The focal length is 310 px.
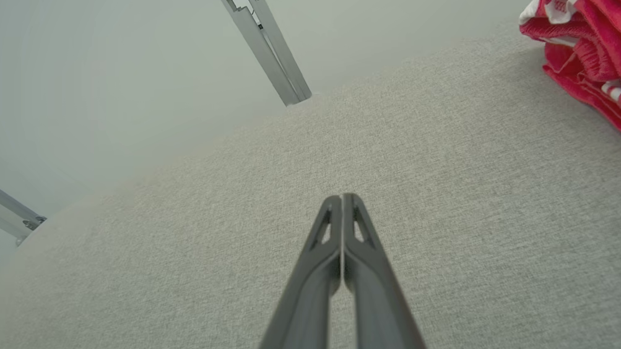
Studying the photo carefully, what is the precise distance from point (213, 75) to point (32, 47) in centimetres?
40.5

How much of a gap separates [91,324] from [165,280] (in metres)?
0.083

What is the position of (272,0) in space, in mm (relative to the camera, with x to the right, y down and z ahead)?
(-76, -350, 618)

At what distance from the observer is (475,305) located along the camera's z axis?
0.511ft

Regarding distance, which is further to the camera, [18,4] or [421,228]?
[18,4]

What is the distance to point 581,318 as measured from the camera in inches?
5.21

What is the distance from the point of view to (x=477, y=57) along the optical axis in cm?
31.8

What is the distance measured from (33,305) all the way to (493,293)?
0.475 m

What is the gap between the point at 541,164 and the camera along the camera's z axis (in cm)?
19.2

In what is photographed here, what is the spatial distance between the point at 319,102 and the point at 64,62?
2.226 feet

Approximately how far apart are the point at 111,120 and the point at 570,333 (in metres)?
0.966

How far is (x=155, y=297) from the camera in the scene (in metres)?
0.267

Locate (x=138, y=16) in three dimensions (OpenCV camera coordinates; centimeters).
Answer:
(-35.8, -32.9, 65.2)

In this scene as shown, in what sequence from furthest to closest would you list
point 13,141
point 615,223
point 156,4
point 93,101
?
1. point 13,141
2. point 93,101
3. point 156,4
4. point 615,223

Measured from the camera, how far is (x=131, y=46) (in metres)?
0.694

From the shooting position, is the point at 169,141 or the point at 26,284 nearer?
the point at 26,284

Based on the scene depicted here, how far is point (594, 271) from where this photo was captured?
0.141 meters

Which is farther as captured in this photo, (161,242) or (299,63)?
(299,63)

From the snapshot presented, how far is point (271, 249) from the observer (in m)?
0.245

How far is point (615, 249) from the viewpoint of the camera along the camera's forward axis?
0.467ft

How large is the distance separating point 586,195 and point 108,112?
0.949 m

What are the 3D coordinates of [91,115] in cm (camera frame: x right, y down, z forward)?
(-56.3, -15.2, 81.3)

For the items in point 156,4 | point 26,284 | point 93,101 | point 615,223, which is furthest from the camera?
point 93,101
